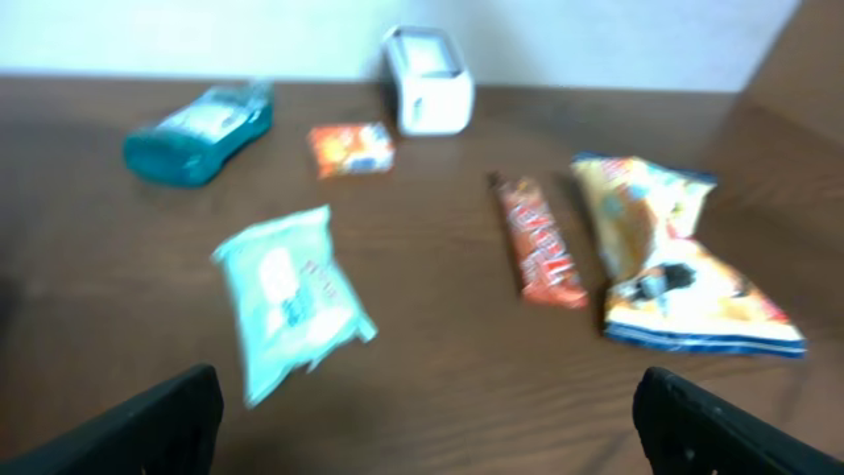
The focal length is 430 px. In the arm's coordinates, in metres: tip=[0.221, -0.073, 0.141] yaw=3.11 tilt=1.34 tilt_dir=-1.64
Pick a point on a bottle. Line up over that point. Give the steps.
Bottle: at (177, 152)
Spot straight below the gripper: below the image
Gap right in the image ≈ -0.191 m
Gap up in the image ≈ 0.269 m
Image right, in the arm's axes = (cos(yaw), sin(yaw)) = (cos(3.11), sin(3.11)) = (-1.000, 0.032)
Image up, in the arm's axes = (-sin(yaw), cos(yaw)) = (-0.032, -1.000)
Move = gap right × image right + gap up × image up = -0.191 × (-1.000, 0.032) + 0.269 × (-0.032, -1.000) = (0.182, -0.275) m
Target = tip + move = (0.221, -0.073) + (0.182, -0.275) = (0.403, -0.348) m
Length of the move = √(0.182² + (-0.275)²) = 0.330 m
Lined up to begin with (within 0.02 m)? 0.330 ≥ 0.02, so no
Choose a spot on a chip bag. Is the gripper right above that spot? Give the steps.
Chip bag: at (687, 305)
Spot straight below the gripper: below the image
Gap right in the image ≈ 0.219 m
Gap up in the image ≈ 0.161 m
Image right, in the arm's axes = (cos(yaw), sin(yaw)) = (cos(3.11), sin(3.11)) = (-1.000, 0.032)
Image up, in the arm's axes = (-sin(yaw), cos(yaw)) = (-0.032, -1.000)
Move = gap right × image right + gap up × image up = 0.219 × (-1.000, 0.032) + 0.161 × (-0.032, -1.000) = (-0.224, -0.154) m
Target = tip + move = (0.221, -0.073) + (-0.224, -0.154) = (-0.003, -0.227) m
Length of the move = √((-0.224)² + (-0.154)²) = 0.272 m
Lined up (within 0.02 m)? 0.272 ≥ 0.02, so no
